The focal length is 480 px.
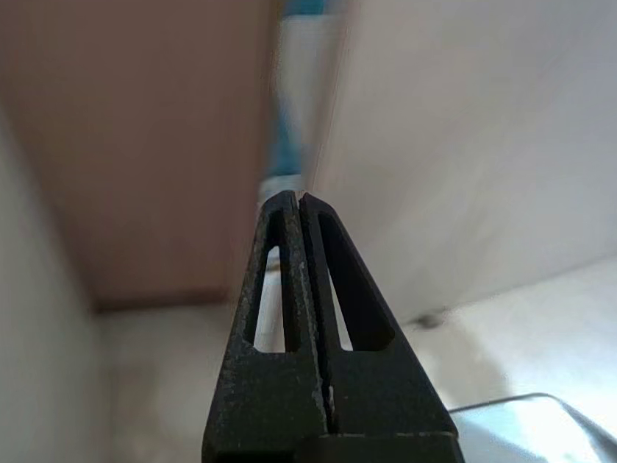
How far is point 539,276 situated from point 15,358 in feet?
3.221

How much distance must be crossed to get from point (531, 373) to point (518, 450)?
0.382 m

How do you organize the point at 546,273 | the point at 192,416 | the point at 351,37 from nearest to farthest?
the point at 351,37, the point at 192,416, the point at 546,273

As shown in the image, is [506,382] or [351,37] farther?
[506,382]

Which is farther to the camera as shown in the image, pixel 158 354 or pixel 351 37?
pixel 158 354

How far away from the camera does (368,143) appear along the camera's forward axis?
1.843 ft

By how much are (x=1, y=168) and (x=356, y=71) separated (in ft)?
1.250

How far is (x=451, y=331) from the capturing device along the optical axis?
37.93 inches

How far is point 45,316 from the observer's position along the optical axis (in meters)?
0.554

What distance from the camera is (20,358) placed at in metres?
0.459

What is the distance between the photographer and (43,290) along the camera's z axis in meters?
0.555

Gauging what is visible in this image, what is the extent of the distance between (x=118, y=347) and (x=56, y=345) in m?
0.214

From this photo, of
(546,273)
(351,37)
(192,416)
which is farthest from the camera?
(546,273)

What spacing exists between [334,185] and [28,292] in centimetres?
38.3

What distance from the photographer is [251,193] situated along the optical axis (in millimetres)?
730

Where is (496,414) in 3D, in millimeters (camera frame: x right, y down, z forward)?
(236, 232, 633)

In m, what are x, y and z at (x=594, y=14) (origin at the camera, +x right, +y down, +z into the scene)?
(0.290, -0.222, 0.514)

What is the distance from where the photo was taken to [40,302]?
0.543 meters

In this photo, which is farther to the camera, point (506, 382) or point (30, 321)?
point (506, 382)

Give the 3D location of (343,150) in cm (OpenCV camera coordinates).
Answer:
(4.0, -9.4, 55.7)

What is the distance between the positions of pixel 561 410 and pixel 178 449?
0.516 m

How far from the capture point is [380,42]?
45.6cm

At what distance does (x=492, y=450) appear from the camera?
0.589 m
